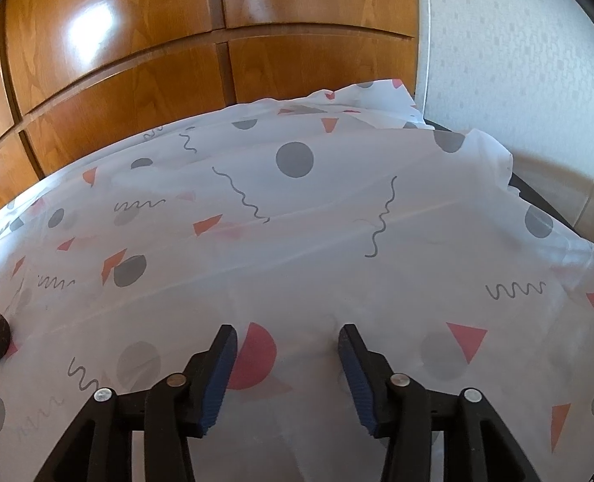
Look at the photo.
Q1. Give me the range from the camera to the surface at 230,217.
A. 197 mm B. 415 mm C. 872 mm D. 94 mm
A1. A

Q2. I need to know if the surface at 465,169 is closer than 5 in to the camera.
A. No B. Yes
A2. A

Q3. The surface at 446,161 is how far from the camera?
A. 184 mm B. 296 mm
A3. A

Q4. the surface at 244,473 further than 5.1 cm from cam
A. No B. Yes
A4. B

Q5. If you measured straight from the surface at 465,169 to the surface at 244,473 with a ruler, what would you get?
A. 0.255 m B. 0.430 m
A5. A

